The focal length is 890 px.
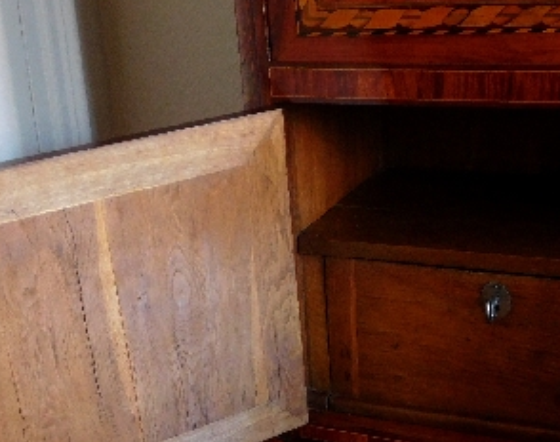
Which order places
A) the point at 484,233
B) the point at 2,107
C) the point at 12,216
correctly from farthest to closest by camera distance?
the point at 2,107
the point at 484,233
the point at 12,216

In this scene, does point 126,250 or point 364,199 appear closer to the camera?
point 126,250

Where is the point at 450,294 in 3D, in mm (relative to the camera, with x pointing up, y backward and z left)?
(-71, -855, -165)

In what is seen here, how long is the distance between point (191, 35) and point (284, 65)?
1.48 feet

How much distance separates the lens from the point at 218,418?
874mm

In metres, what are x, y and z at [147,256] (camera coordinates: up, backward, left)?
(-0.03, -0.80, 0.12)

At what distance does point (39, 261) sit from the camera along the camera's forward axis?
76 cm

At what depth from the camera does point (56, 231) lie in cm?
76

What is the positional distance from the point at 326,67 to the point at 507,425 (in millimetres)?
389

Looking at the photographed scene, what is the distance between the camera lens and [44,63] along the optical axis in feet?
3.99

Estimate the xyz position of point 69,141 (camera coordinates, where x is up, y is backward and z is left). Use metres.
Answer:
(0.11, -1.26, 0.29)

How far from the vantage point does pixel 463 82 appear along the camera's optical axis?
2.48 ft

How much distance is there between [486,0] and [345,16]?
13 cm

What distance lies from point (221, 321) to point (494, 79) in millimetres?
336

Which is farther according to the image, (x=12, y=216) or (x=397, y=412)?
(x=397, y=412)

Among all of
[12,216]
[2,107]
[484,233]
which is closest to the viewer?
[12,216]

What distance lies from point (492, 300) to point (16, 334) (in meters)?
0.42

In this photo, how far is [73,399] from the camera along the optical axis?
2.64ft

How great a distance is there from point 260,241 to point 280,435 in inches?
9.0

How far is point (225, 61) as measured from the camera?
1.23 metres

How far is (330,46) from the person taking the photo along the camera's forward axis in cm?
80

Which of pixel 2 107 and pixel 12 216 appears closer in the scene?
pixel 12 216

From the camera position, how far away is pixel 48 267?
76 centimetres
